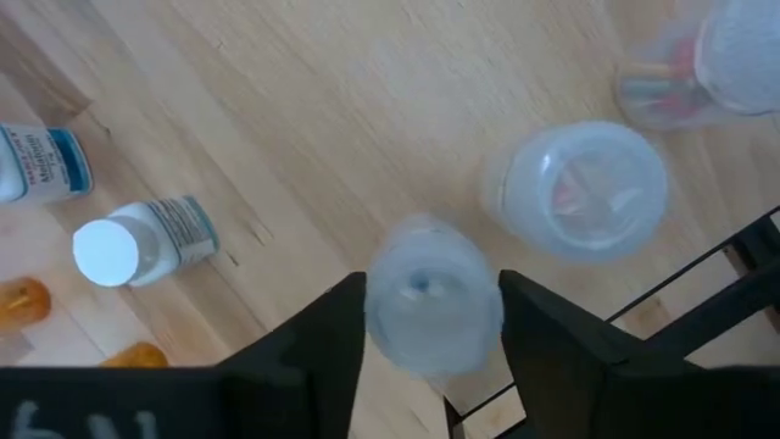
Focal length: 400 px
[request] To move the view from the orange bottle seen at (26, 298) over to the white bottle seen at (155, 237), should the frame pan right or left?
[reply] right
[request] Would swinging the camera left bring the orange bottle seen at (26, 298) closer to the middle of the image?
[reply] yes
